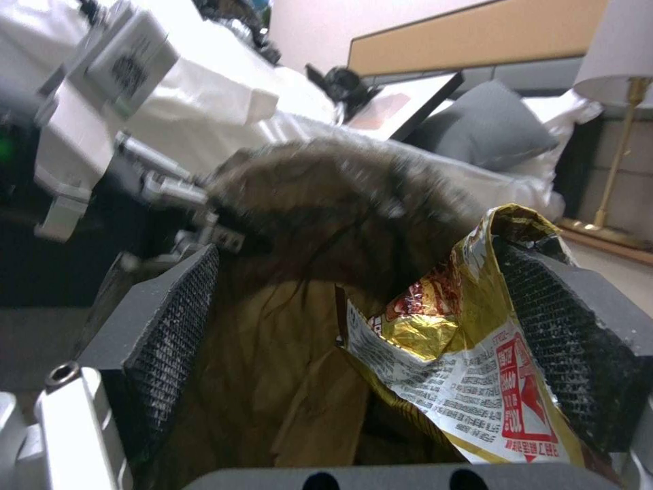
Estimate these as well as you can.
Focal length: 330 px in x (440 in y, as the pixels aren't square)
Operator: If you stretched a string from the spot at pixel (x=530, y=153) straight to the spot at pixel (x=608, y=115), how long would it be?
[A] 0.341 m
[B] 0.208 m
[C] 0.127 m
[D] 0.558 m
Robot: A
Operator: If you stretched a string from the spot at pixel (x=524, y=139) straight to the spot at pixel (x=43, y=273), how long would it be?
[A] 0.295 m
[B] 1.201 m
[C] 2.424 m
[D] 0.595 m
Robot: B
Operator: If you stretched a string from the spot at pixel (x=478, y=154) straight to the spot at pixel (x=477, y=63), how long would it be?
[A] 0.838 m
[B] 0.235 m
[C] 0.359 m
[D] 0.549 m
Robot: A
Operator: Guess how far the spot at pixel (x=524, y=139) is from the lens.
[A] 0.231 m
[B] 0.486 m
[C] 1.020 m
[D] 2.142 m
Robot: C
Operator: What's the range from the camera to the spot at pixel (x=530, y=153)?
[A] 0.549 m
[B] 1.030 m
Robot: B
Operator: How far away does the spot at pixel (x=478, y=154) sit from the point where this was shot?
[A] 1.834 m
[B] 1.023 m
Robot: B
